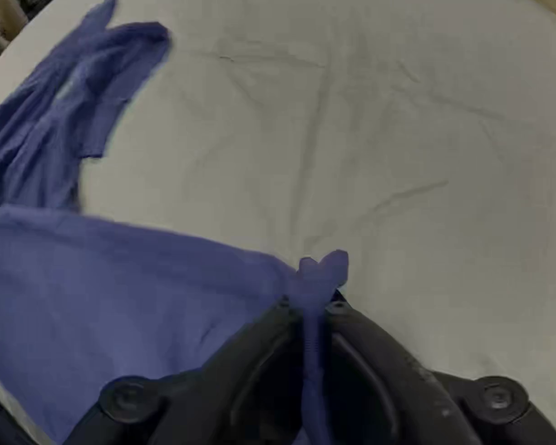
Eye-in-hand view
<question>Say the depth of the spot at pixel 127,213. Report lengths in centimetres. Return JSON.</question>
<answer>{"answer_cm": 16.9}</answer>
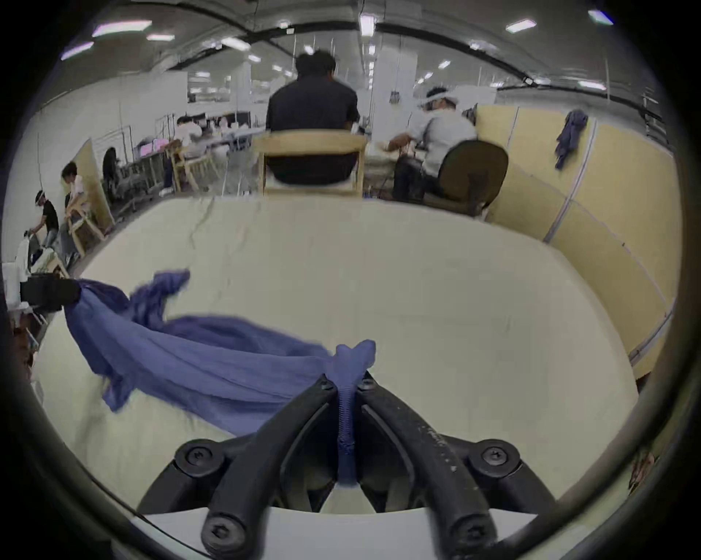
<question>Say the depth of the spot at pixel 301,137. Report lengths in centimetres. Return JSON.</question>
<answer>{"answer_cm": 65.1}</answer>
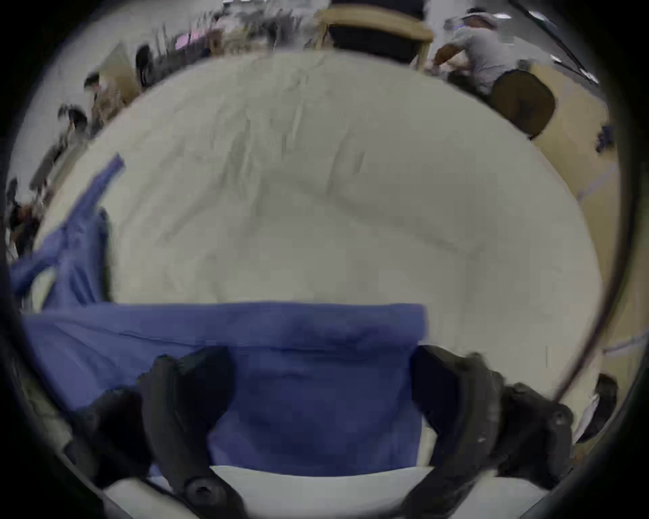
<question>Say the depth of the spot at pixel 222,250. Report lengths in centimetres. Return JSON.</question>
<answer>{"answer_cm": 10.6}</answer>
